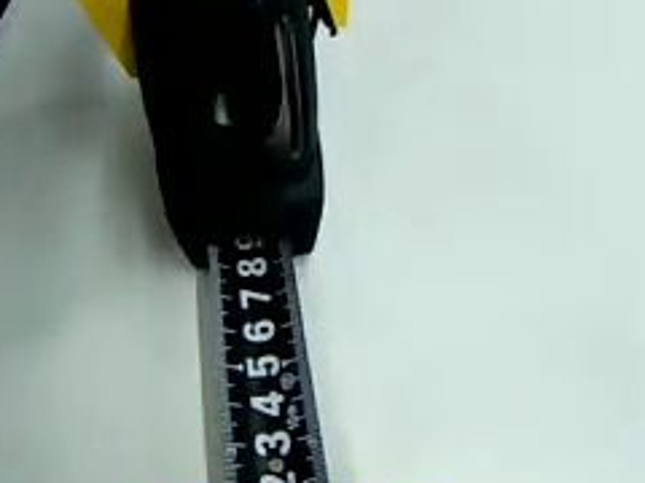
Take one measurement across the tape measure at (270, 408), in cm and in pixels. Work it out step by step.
True span ≈ 2.1 cm
Edge pixels: (221, 415), (312, 403)
Apparent span = sqrt((312 - 221)^2 + (415 - 403)^2) = 92 px
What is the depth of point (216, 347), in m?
0.14
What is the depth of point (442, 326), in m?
0.15
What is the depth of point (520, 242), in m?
0.17
